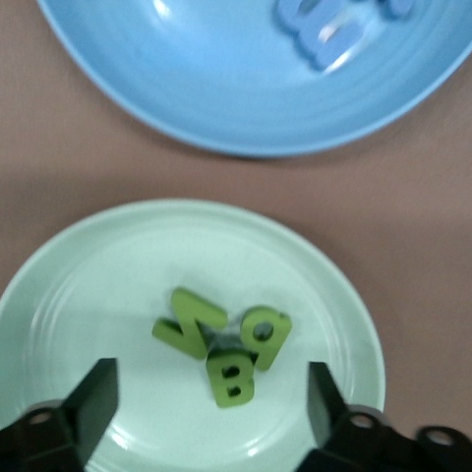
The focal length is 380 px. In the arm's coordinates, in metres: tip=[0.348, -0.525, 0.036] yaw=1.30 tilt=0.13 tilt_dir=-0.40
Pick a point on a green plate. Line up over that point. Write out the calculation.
Green plate: pixel (87, 300)
Going straight down, the gripper lands at: (217, 348)
Error right in the image ~ -0.066 m
Error up in the image ~ 0.025 m
Image right, in the arm's axes = (cos(yaw), sin(yaw)) = (cos(1.30), sin(1.30)) = (0.267, 0.964)
Image up, in the arm's axes = (-sin(yaw), cos(yaw)) = (-0.964, 0.267)
Move = error right * image right + error up * image up = -0.066 * (0.267, 0.964) + 0.025 * (-0.964, 0.267) = (-0.042, -0.057) m
Target = tip + move = (0.348, -0.525) + (-0.042, -0.057) = (0.306, -0.582) m
Distance to move = sqrt((-0.042)**2 + (-0.057)**2) = 0.071 m
Lined up already (within 0.02 m)? 0.071 >= 0.02, so no
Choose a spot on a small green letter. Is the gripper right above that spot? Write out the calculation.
Small green letter: pixel (230, 368)
Going straight down, the gripper lands at: (217, 348)
Error right in the image ~ 0.006 m
Error up in the image ~ -0.012 m
Image right, in the arm's axes = (cos(yaw), sin(yaw)) = (cos(1.30), sin(1.30)) = (0.267, 0.964)
Image up, in the arm's axes = (-sin(yaw), cos(yaw)) = (-0.964, 0.267)
Move = error right * image right + error up * image up = 0.006 * (0.267, 0.964) + (-0.012) * (-0.964, 0.267) = (0.013, 0.003) m
Target = tip + move = (0.348, -0.525) + (0.013, 0.003) = (0.361, -0.522) m
Distance to move = sqrt(0.013**2 + 0.003**2) = 0.013 m
Lined up (within 0.02 m)? 0.013 < 0.02, so yes
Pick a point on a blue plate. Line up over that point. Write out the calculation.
Blue plate: pixel (208, 71)
Going straight down, the gripper lands at: (217, 348)
Error right in the image ~ 0.001 m
Error up in the image ~ 0.132 m
Image right, in the arm's axes = (cos(yaw), sin(yaw)) = (cos(1.30), sin(1.30)) = (0.267, 0.964)
Image up, in the arm's axes = (-sin(yaw), cos(yaw)) = (-0.964, 0.267)
Move = error right * image right + error up * image up = 0.001 * (0.267, 0.964) + 0.132 * (-0.964, 0.267) = (-0.127, 0.036) m
Target = tip + move = (0.348, -0.525) + (-0.127, 0.036) = (0.221, -0.489) m
Distance to move = sqrt((-0.127)**2 + 0.036**2) = 0.132 m
Lined up already (within 0.02 m)? 0.132 >= 0.02, so no
